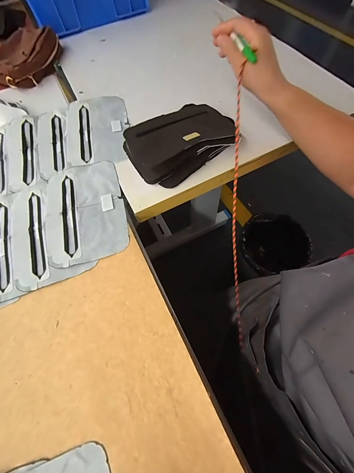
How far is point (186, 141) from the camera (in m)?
0.38
